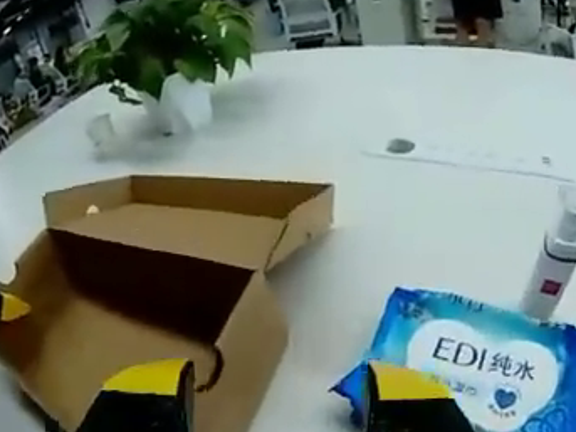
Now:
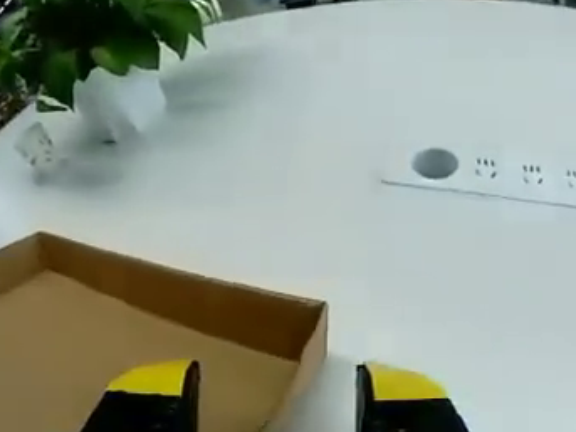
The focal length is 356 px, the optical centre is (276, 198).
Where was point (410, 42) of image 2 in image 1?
[396, 79]
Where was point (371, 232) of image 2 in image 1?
[360, 180]
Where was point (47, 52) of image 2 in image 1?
[138, 57]
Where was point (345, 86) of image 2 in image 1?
[347, 106]
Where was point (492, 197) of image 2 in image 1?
[434, 165]
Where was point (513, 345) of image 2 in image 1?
[441, 228]
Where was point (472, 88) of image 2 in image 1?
[434, 109]
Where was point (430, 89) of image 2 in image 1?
[405, 109]
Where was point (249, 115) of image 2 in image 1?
[279, 121]
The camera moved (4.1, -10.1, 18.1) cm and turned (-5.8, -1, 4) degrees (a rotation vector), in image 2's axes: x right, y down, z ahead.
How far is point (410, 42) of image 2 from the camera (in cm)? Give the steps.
Match in image 1: (396, 79)
Lens distortion: too large to triangulate
Depth: about 49.6 cm
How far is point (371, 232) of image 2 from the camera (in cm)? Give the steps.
Match in image 1: (360, 180)
Lens distortion: small
With the camera's turn undone = (360, 180) rotated by (5.8, 1, -4) degrees = (365, 137)
Disparity in y = 137 - 232 = -95 px
Pixels from centre = 137 - 198 = -61 px
Depth = (focal length * move down - pixels from centre * move ahead) / disparity = (356 * (-10.1) - (-61) * 18.1) / (-95) = (-3595.6 - (-1104.1)) / (-95) = -2491.5 / (-95) = 26.2 cm
